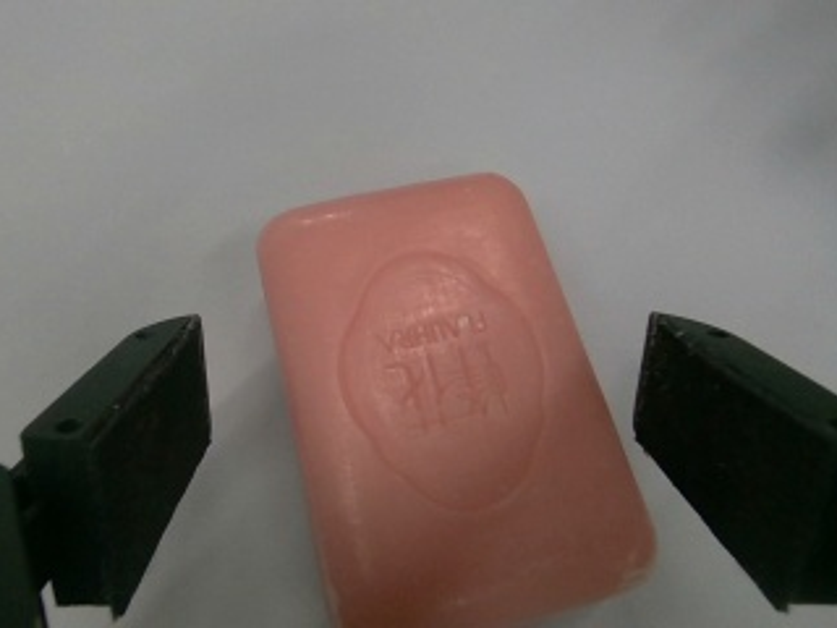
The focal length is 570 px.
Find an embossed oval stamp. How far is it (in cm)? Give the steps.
Pixel: (443, 372)
Opposite edges: (359, 310), (531, 451)
Span in the image = √((531 - 359)² + (451 - 310)²) = 222 px
Physical span ≈ 3.5 cm
Depth = focal length × physical span / span in the image = 570 × 3.5 / 222 = 9.0 cm
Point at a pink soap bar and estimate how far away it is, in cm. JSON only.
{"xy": [485, 529], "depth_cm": 8.4}
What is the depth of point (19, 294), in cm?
12.7
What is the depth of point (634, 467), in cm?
11.4
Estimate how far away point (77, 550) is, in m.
0.06
